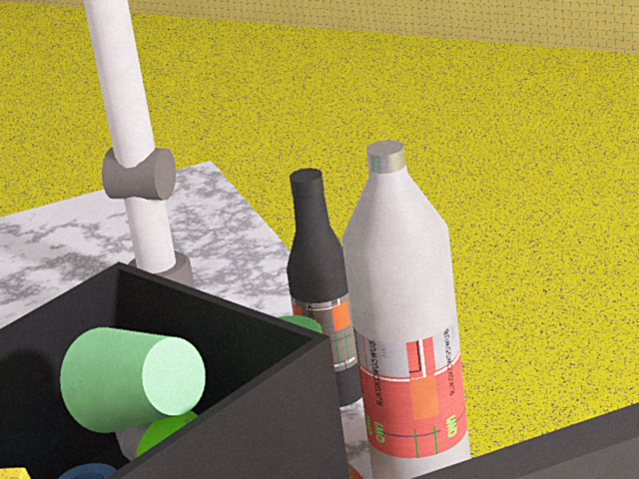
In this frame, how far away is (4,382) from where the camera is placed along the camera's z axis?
1.433 meters

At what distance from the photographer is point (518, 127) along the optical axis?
3950mm

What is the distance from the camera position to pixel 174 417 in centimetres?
139.2

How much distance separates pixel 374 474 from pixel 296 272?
198 mm

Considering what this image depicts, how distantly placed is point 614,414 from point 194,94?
3810 mm

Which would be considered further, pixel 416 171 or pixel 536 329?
pixel 416 171

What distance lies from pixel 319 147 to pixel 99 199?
196.0 cm

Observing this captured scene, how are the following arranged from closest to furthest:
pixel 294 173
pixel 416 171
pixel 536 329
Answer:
1. pixel 294 173
2. pixel 536 329
3. pixel 416 171

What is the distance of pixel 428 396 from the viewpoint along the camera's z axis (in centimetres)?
138.6

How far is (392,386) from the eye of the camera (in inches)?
54.43

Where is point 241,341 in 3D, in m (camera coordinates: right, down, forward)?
(-0.067, 0.088, 1.420)

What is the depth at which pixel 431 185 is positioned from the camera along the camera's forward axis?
3727mm

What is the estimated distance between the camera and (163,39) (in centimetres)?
480.5

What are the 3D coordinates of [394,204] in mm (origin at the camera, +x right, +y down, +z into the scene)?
(60, -28, 1325)

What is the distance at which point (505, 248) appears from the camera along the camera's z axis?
3.416 meters

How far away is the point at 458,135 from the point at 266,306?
7.374 feet
